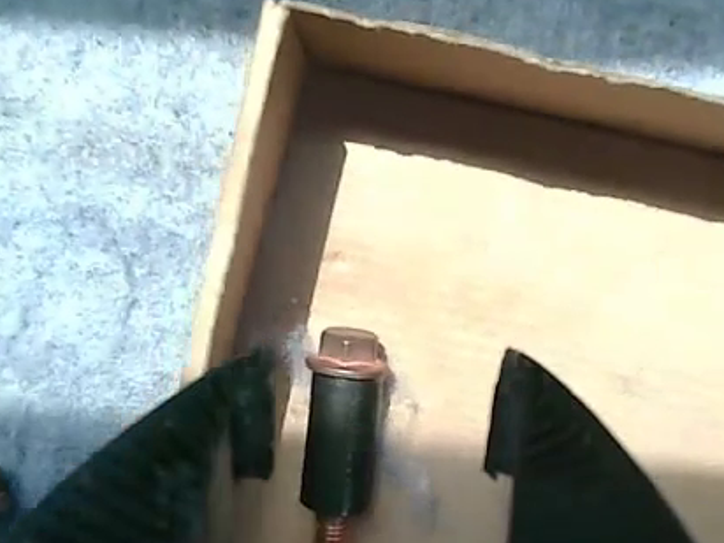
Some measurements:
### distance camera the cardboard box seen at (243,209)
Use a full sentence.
The cardboard box seen at (243,209) sits 16.2 centimetres from the camera.

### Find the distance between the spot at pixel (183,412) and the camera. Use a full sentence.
From where the picture was taken, the spot at pixel (183,412) is about 11.0 centimetres away.

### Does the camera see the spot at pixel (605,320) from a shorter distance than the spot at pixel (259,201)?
No

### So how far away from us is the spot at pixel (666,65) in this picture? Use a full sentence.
In this image, the depth of the spot at pixel (666,65) is roughly 21.2 centimetres.

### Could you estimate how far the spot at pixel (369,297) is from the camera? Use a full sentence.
From where the picture was taken, the spot at pixel (369,297) is about 21.0 centimetres away.

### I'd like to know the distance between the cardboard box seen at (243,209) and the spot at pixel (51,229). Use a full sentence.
The Euclidean distance from the cardboard box seen at (243,209) to the spot at pixel (51,229) measures 7.1 centimetres.

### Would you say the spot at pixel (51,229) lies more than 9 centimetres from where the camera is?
Yes

